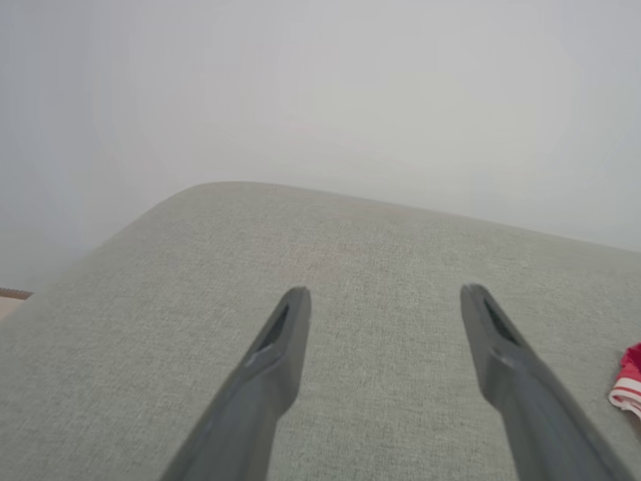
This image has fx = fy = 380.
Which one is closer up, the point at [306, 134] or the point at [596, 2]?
the point at [596, 2]

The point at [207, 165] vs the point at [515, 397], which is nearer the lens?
the point at [515, 397]

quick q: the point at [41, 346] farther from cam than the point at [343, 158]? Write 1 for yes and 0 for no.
0

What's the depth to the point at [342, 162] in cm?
63.2 cm

